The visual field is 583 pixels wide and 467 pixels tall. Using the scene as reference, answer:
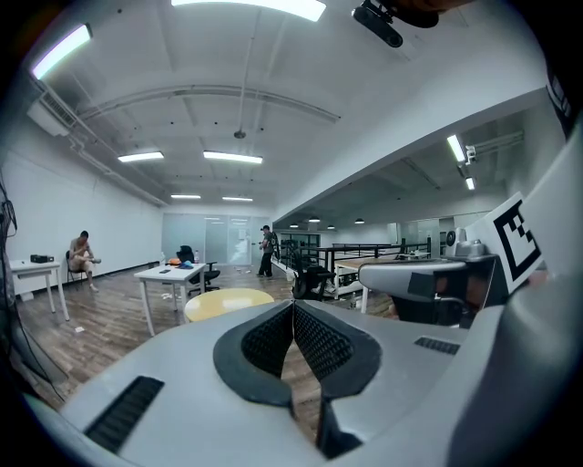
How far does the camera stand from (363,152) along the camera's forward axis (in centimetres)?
167.8

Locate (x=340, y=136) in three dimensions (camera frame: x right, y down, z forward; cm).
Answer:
(86.8, -176.8, 212.3)

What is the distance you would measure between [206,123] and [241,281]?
4111mm

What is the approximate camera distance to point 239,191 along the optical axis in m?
6.355

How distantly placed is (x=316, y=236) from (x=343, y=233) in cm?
186.1

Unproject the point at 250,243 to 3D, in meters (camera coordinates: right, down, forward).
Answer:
(-2.046, 0.470, 6.617)

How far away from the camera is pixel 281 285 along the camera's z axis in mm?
3511

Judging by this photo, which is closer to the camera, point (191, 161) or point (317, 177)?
point (317, 177)

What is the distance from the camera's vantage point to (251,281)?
3733 millimetres

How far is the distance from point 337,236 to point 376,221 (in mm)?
2547

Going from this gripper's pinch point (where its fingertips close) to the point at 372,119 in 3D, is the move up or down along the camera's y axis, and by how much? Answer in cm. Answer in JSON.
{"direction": "up", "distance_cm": 165.6}

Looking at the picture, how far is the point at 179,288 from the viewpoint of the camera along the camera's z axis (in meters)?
2.558

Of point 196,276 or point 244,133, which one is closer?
point 244,133

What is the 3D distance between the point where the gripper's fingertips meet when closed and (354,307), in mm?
2388

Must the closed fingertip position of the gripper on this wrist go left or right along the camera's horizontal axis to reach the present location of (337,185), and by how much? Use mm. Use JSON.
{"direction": "right", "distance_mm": 820}

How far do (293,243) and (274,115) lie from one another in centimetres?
266.7

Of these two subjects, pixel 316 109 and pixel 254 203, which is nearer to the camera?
pixel 316 109

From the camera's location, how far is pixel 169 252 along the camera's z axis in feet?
16.572

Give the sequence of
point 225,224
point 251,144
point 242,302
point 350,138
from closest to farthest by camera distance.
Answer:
point 242,302
point 350,138
point 251,144
point 225,224

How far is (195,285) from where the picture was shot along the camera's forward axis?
2.882 metres

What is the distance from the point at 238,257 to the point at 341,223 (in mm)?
5797

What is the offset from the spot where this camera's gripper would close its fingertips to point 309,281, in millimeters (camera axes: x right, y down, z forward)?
(214, 579, 1643)

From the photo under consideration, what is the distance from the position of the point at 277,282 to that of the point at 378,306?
2.589 metres

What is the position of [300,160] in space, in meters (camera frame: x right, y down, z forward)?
(0.231, -2.196, 3.816)

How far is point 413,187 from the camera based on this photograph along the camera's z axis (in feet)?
15.308

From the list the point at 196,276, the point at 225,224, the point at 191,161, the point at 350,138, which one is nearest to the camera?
the point at 350,138

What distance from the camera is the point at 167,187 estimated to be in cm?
489.9
